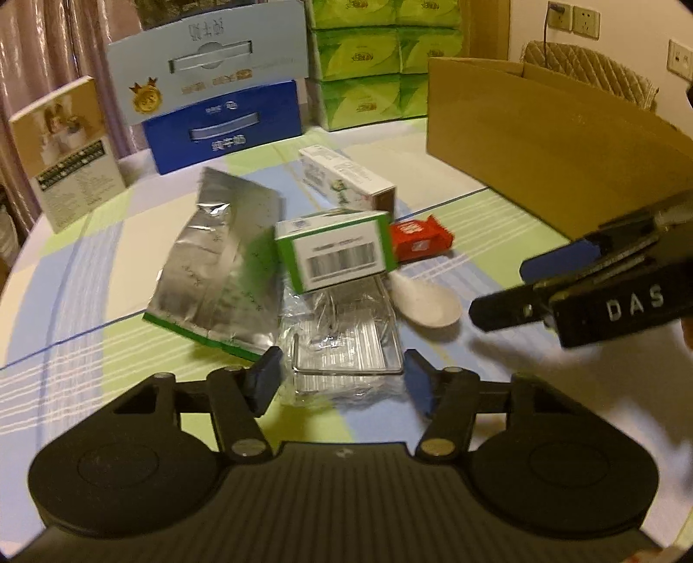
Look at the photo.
Is the camera more than 10 cm away from the spot at pixel (487, 86)? True or false?
true
Is the camera more than 20 cm away from the spot at pixel (521, 293)? True or false?
false
Is the camera more than 10 cm away from the spot at pixel (379, 14)? True or false?
true
